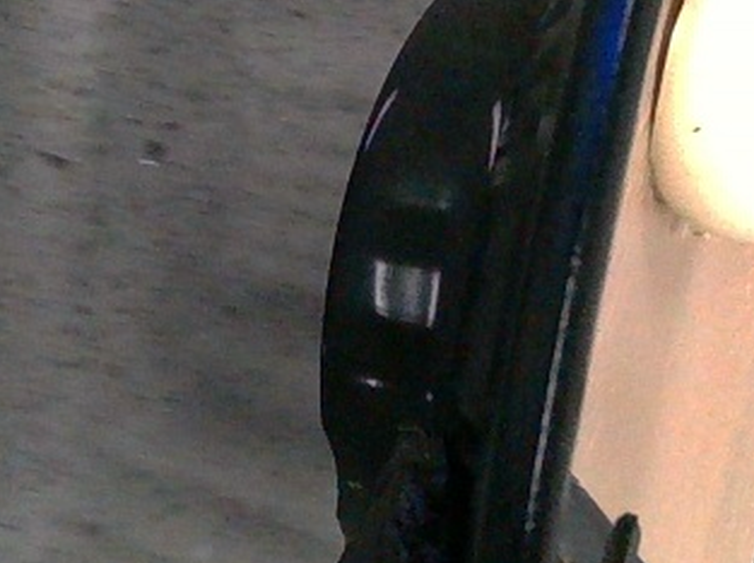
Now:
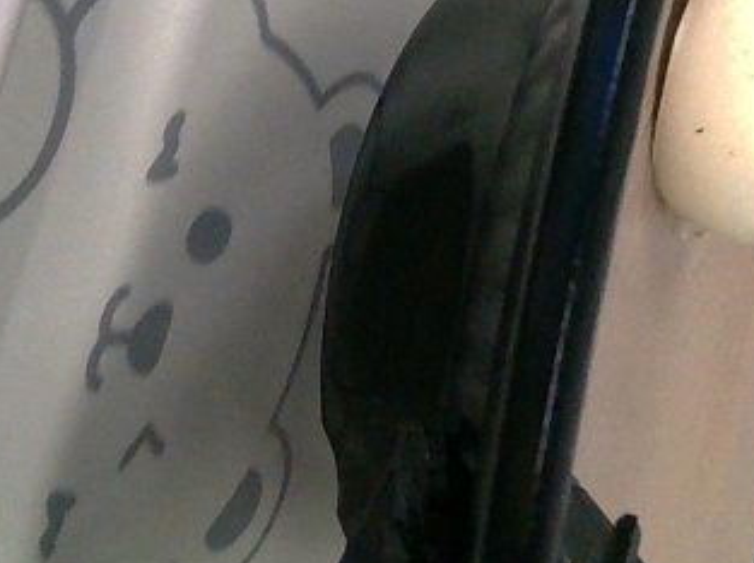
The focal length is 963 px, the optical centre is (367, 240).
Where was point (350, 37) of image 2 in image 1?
hidden
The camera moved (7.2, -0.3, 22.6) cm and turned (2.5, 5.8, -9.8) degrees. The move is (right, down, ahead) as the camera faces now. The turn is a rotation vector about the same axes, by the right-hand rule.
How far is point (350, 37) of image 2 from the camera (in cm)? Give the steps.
Same point in image 1: hidden, so can't triangulate
Estimated depth: about 16.5 cm
